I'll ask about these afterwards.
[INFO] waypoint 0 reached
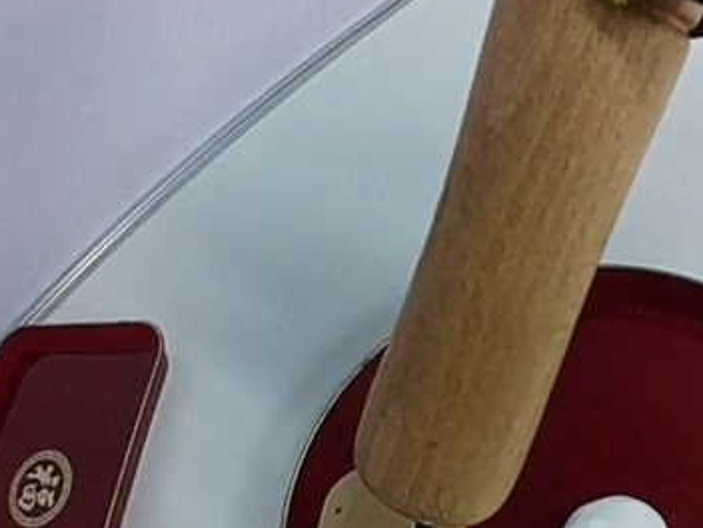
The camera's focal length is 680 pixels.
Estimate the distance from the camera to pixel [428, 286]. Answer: 3.9 inches
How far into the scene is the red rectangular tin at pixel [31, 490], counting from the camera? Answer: 16.1 inches
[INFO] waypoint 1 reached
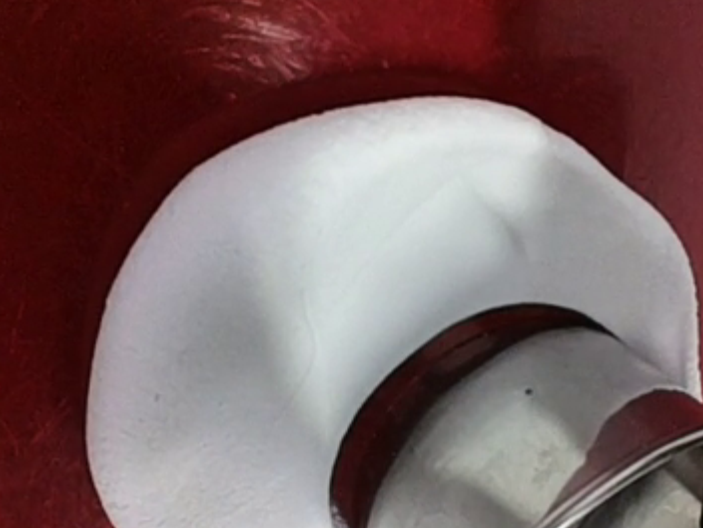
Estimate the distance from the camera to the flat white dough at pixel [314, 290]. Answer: 3.3 inches
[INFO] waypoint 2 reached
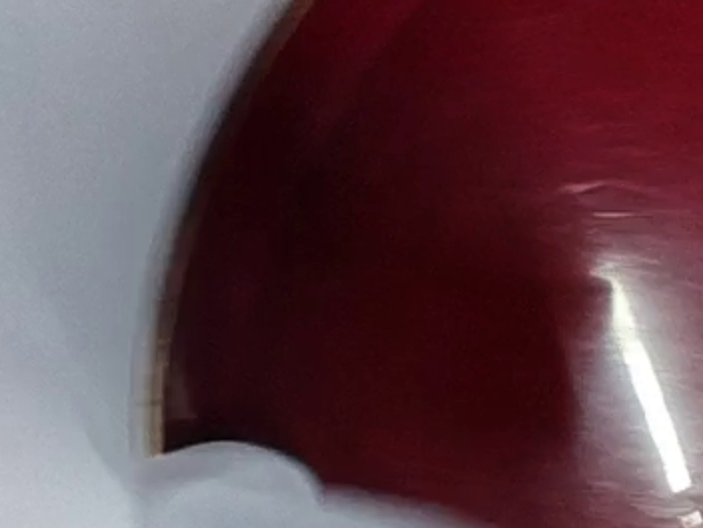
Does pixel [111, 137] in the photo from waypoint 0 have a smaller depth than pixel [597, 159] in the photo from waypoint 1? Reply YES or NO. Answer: NO
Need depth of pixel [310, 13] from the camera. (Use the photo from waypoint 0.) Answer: 26.2 inches
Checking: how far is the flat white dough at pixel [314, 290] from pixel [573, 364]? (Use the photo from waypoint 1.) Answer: 1.6 inches
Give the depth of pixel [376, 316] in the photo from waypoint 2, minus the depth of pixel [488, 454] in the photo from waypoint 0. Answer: 0.9 inches
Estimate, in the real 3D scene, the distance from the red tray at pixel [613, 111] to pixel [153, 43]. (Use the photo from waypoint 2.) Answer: 3.3 inches
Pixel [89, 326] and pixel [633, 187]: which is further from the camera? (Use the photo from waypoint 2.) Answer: pixel [89, 326]
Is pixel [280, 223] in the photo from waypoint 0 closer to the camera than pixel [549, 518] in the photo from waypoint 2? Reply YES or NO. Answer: NO
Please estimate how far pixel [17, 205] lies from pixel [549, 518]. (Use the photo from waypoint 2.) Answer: 5.1 inches
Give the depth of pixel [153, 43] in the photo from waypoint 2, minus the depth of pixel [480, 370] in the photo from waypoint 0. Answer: 1.0 inches
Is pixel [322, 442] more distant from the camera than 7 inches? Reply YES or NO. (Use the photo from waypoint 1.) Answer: NO
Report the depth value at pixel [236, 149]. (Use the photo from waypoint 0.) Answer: 23.2 inches
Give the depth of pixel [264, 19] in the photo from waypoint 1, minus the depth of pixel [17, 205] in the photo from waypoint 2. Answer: -2.2 inches
